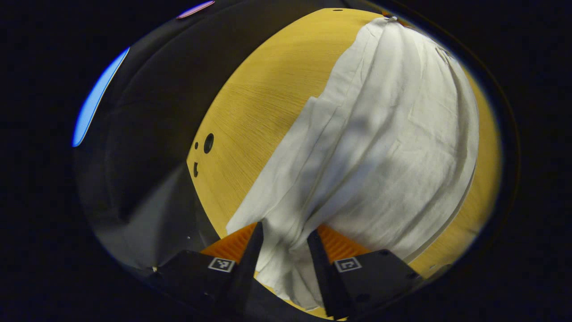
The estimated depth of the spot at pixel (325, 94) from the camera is 15.8 centimetres.
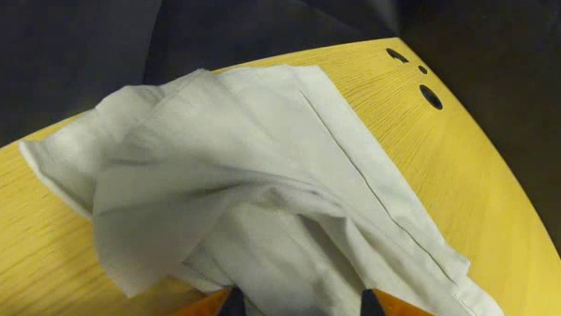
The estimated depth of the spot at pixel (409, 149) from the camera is 28.2 centimetres.
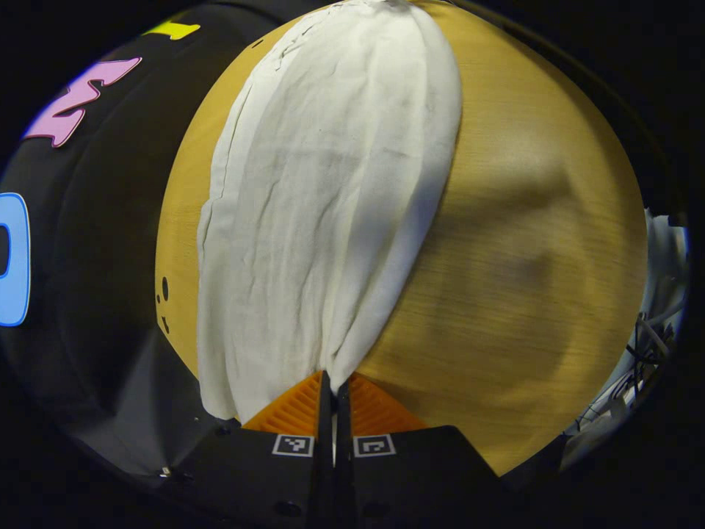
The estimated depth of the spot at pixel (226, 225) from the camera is 20.3 centimetres.
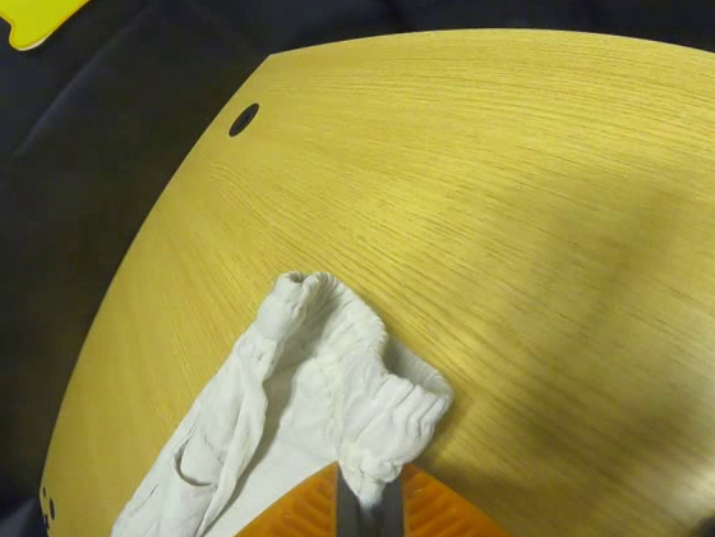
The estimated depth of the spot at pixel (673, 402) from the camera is 9.3 centimetres.
